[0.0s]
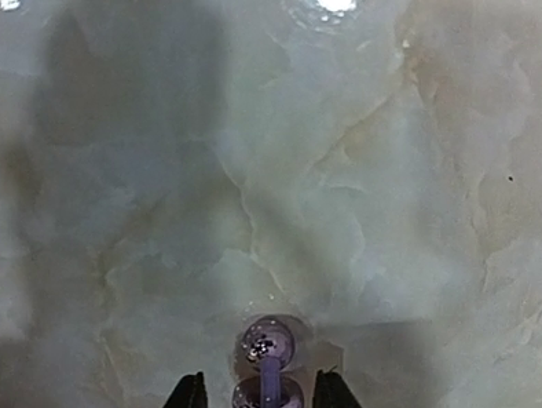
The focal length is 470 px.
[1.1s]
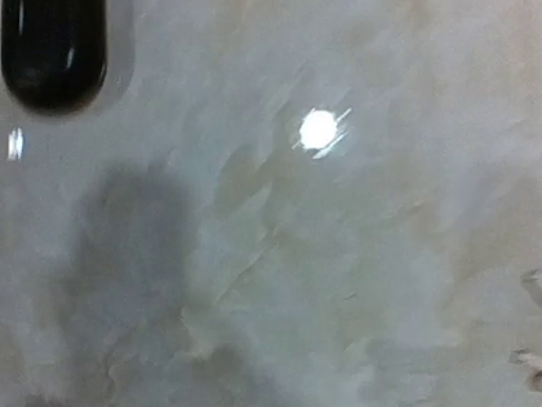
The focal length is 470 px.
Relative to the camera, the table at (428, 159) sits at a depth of 17.6 cm.
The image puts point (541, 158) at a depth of 18.0 cm.
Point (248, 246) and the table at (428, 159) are 7.7 cm apart.
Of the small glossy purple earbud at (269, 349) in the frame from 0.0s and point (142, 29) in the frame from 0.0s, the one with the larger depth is the small glossy purple earbud at (269, 349) in the frame from 0.0s.
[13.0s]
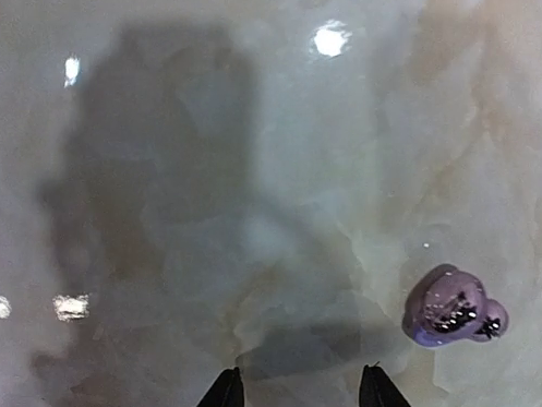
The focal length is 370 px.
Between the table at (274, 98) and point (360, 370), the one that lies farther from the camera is point (360, 370).
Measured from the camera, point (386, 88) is 7.7 cm away.
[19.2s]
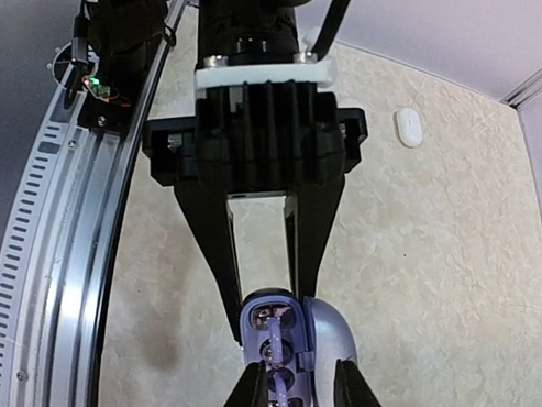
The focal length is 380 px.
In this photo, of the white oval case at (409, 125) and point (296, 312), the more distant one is the white oval case at (409, 125).
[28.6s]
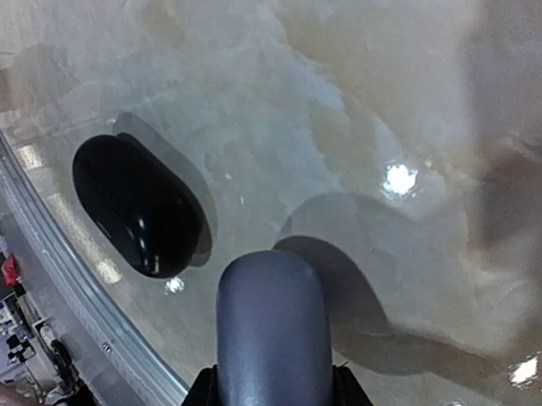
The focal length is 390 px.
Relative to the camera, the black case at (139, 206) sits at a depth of 12.2 cm.
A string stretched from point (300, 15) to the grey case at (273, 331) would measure 6.9 cm.
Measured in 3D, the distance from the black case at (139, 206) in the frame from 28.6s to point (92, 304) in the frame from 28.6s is 22.4 cm.
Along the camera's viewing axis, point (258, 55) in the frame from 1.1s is 16.9 cm out.
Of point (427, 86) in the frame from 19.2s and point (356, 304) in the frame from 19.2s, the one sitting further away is point (427, 86) in the frame from 19.2s.
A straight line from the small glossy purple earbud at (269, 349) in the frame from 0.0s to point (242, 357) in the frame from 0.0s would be 0.8 cm long.
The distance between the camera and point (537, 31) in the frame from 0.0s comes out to 9.3 cm.
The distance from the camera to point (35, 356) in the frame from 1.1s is 16.9 cm.
